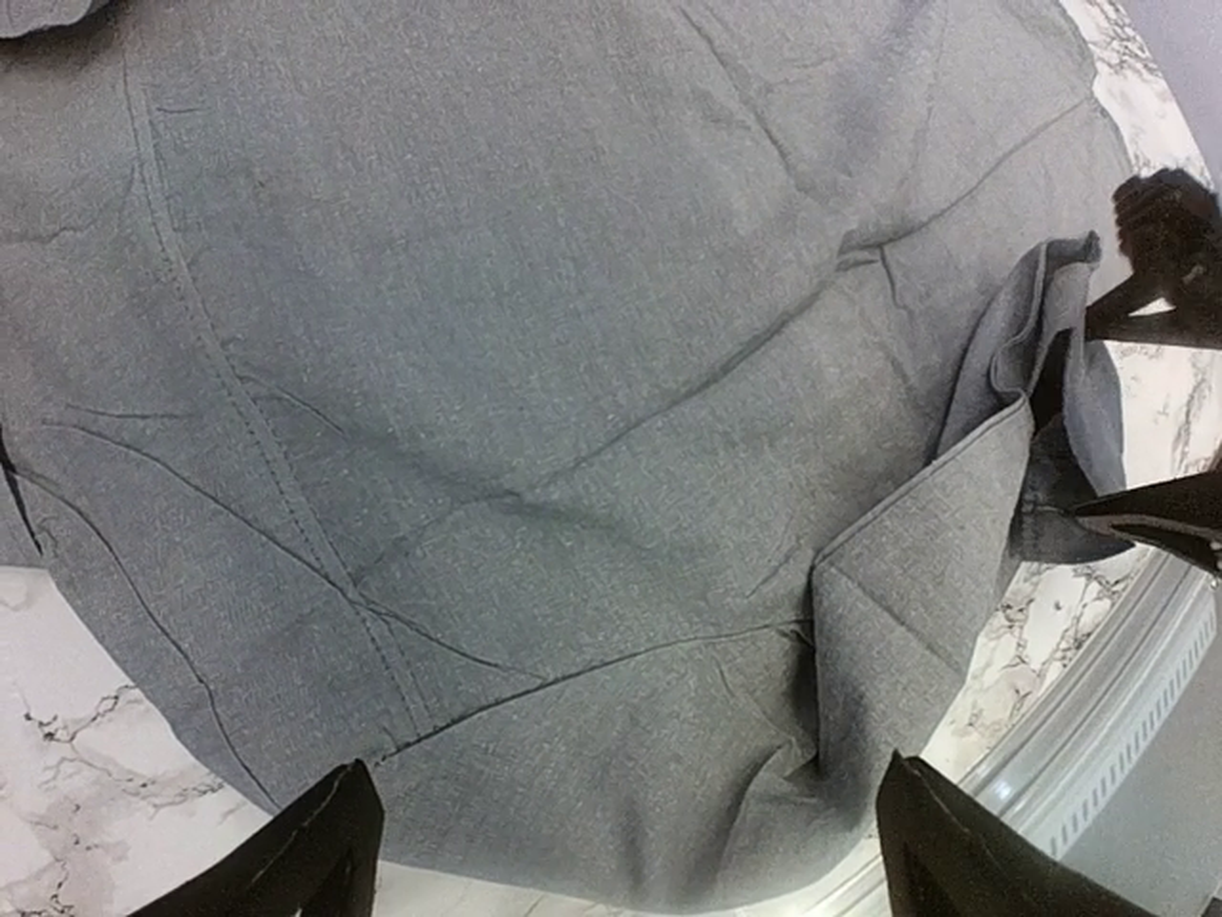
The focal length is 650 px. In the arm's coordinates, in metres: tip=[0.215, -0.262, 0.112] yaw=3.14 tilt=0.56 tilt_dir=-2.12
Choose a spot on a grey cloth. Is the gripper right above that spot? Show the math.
Grey cloth: at (468, 352)
Going straight down, the gripper lands at: (529, 665)
Offset right in the picture ≈ -0.016 m
Offset up in the picture ≈ 0.093 m
Picture right, in the arm's axes = (cos(yaw), sin(yaw)) = (cos(3.14), sin(3.14)) = (-1.000, 0.002)
Picture up, in the arm's axes = (-sin(yaw), cos(yaw)) = (-0.002, -1.000)
Move = offset right × picture right + offset up × picture up = -0.016 × (-1.000, 0.002) + 0.093 × (-0.002, -1.000) = (0.016, -0.093) m
Target = tip + move = (0.215, -0.262) + (0.016, -0.093) = (0.231, -0.355) m
Length of the move = √(0.016² + (-0.093)²) = 0.094 m
Lined up (within 0.02 m)? 0.094 ≥ 0.02, so no
